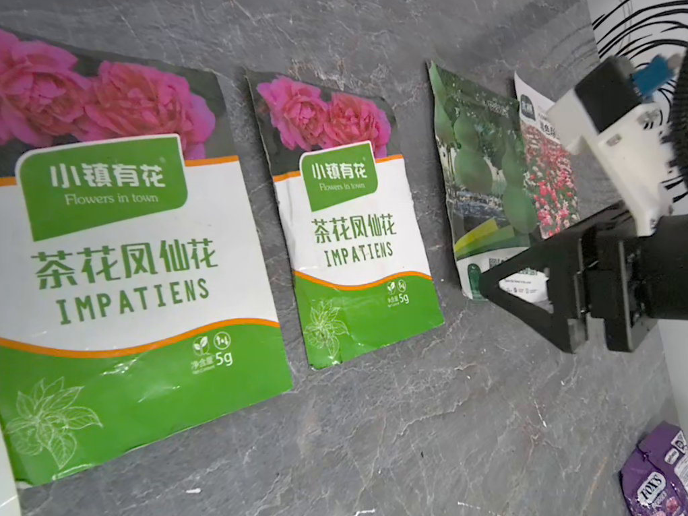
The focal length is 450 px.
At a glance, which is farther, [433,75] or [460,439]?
[433,75]

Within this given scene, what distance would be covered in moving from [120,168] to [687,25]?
28.13 inches

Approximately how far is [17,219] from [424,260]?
0.684ft

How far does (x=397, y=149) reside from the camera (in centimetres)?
30.0

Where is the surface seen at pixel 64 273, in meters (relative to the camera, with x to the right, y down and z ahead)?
(-0.099, 0.006, 0.174)

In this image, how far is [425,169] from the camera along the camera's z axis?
1.052 feet

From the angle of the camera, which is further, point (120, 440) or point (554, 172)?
point (554, 172)

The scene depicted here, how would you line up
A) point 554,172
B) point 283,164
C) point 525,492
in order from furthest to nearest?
point 554,172, point 525,492, point 283,164

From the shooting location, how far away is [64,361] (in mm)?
168

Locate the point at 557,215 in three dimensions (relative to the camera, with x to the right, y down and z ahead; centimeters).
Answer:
(21.6, -3.9, 43.5)

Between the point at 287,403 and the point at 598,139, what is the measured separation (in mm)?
216

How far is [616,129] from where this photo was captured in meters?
0.239

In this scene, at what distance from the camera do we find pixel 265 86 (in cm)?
24.1

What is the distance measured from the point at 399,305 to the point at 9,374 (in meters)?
0.185

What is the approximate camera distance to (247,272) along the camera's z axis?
0.714 feet

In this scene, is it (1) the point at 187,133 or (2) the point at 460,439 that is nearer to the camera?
(1) the point at 187,133

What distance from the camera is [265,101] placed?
0.240 metres

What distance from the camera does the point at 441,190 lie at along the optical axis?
328mm

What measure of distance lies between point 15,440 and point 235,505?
0.084 meters

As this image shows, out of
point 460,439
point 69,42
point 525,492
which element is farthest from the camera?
point 525,492

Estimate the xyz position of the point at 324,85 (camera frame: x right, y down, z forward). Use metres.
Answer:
(-0.010, -0.096, 0.278)

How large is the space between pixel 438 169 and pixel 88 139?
22.0 centimetres

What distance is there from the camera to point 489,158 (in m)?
0.373
